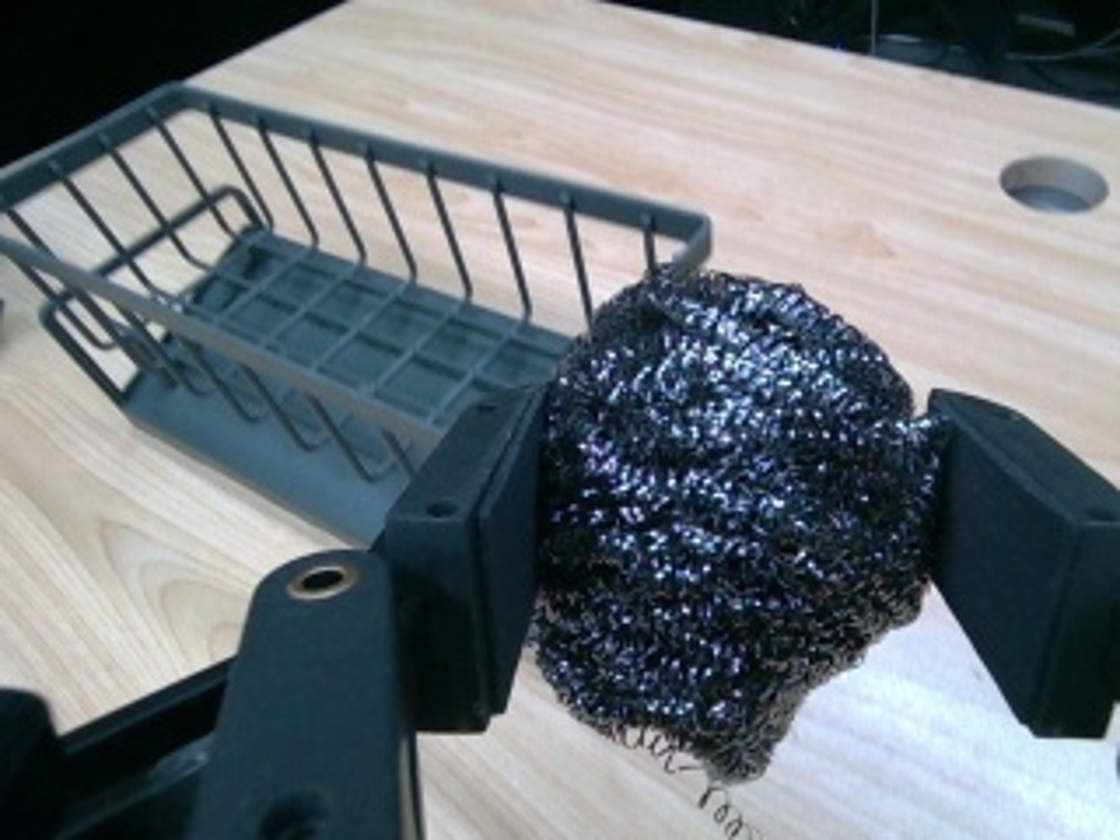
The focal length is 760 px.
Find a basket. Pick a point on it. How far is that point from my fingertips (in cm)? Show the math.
Where the fingertips would meet: pixel (734, 464), depth ~ 11.2 cm
Basket: pixel (313, 278), depth ~ 30.5 cm
Forward = object depth - fingertip depth = 30.5 - 11.2 = 19.3 cm
Right of the fingertips ~ -15.4 cm
Down from the fingertips ~ -6.3 cm
Total distance = sqrt(forward**2 + right**2 + down**2) = sqrt(19.3**2 + (-15.4)**2 + (-6.3)**2) = 25.5 cm
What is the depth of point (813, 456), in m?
0.083
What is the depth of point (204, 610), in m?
0.253
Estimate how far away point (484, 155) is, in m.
0.432
